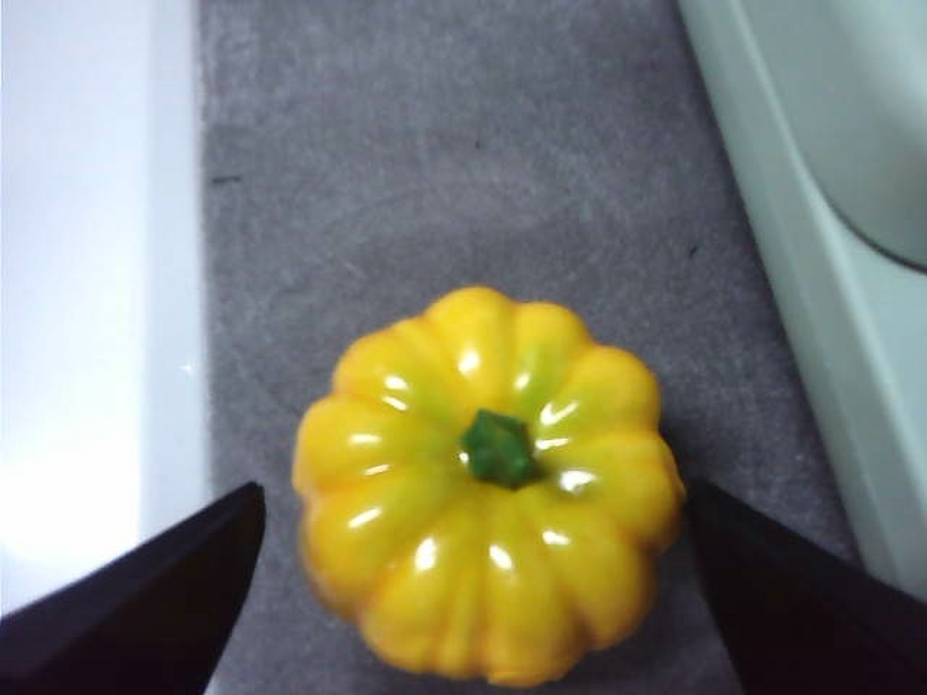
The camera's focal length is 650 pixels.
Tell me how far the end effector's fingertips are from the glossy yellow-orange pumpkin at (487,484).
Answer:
It's 0.7 centimeters.
